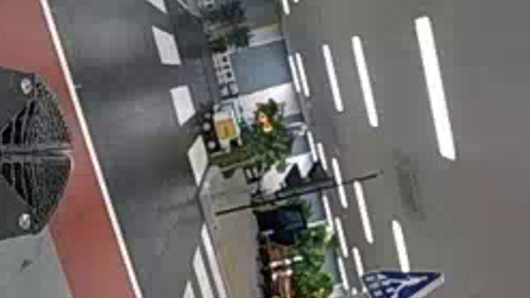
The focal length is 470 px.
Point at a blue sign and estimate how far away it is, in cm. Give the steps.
Location: (380, 281)
Opposite edges: (367, 292), (430, 292)
Size in the image = 430 - 367 = 63 px
Real size ≈ 37.9 cm
Distance from the camera = focal length × real size / size in the image = 470 × 37.9 / 63 = 282.7 cm
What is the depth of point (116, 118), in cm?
396.4
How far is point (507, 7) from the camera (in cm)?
273.0
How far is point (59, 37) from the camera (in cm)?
315.9
